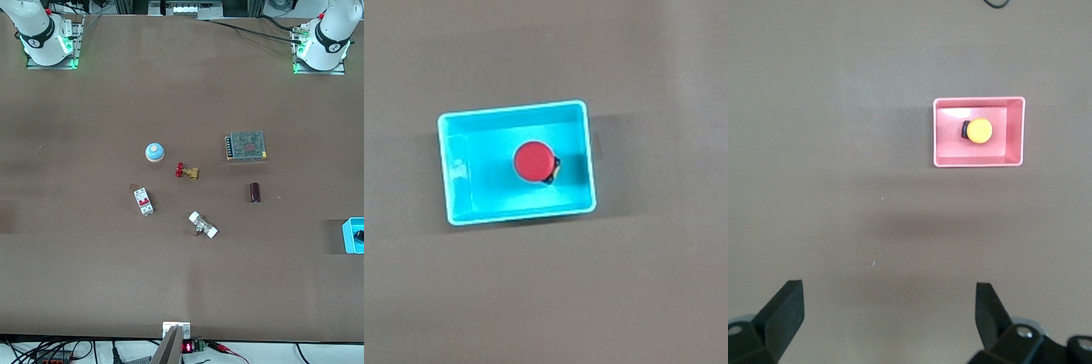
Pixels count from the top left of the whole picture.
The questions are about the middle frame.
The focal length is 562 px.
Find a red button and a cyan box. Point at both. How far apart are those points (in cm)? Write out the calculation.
Red button: pixel (535, 161), depth ≈ 52.4 cm
Cyan box: pixel (462, 168), depth ≈ 59.5 cm
Difference across the image ≈ 8.4 cm
Depth difference = 59.5 − 52.4 = 7.1 cm
Straight-line distance = √(difference across the image² + depth difference²) = √(8.4² + 7.1²) = 11.0 cm
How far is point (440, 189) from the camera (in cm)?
61.1
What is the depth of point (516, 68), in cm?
60.9
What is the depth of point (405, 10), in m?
0.609
